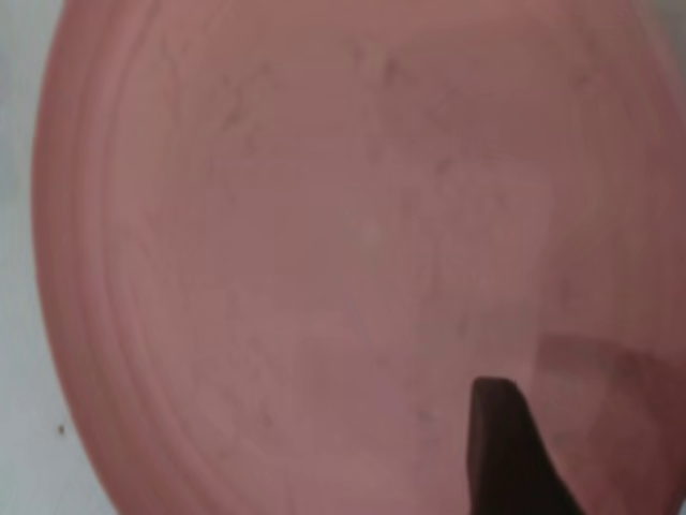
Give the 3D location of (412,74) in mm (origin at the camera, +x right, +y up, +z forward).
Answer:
(17, 43, 149)

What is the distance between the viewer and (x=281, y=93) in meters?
0.173

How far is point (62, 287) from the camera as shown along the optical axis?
22.6cm

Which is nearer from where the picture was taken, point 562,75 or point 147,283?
point 562,75

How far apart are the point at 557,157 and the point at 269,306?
0.292ft

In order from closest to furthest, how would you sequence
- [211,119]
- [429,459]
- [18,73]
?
[429,459], [211,119], [18,73]

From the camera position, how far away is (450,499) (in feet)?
0.510

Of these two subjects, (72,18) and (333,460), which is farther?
(72,18)

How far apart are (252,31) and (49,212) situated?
0.103 metres

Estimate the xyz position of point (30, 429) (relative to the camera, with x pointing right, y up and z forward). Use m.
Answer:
(-0.134, -0.073, 0.288)

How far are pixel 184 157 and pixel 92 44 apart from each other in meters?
0.051

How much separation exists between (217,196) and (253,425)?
68 mm

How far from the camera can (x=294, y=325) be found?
179mm

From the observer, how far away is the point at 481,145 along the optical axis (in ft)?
0.461

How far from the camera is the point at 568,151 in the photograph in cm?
13.0

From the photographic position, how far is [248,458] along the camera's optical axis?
0.196 m

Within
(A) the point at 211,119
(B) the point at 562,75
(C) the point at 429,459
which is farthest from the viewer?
(A) the point at 211,119

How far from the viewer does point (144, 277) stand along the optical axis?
21.7cm

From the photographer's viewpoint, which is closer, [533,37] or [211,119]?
[533,37]

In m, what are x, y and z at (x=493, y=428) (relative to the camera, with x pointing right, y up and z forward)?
(0.025, -0.026, 0.103)

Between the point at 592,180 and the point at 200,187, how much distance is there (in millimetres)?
113

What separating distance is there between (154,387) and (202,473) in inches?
1.28

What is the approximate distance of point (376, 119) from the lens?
0.156 meters
